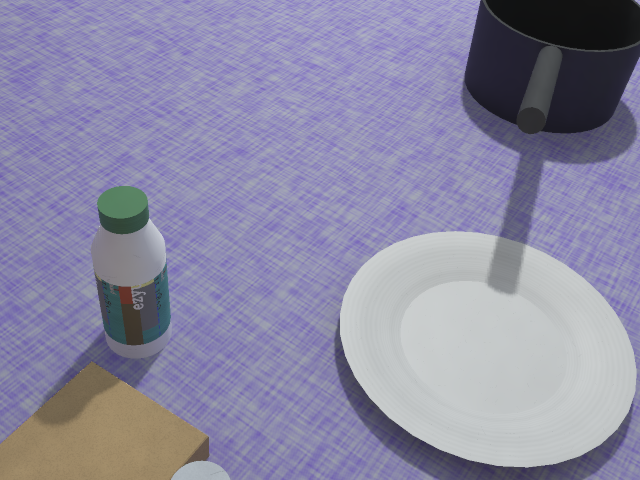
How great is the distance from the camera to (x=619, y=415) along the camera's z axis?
0.519 m

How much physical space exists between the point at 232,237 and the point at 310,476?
0.222 m

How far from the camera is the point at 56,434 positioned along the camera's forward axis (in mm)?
462

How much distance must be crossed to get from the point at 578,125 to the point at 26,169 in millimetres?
531

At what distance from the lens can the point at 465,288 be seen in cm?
60.7

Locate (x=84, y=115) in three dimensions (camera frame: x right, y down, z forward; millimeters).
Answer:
(-225, -119, 734)

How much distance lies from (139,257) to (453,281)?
25.8 cm

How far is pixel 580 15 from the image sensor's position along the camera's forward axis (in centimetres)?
85.1

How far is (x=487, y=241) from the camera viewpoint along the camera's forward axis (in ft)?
2.079

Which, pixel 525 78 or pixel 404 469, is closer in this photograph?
pixel 404 469

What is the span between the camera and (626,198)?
2.338 feet

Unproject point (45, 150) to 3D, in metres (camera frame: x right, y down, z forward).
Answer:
(-0.247, -0.081, 0.692)

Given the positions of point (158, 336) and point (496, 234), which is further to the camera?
point (496, 234)

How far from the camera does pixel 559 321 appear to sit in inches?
23.13

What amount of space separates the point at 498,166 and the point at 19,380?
18.11 inches

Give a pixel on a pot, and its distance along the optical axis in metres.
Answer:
(580, 70), 0.727 metres

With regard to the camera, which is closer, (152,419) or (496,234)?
(152,419)

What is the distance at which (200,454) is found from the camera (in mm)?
472
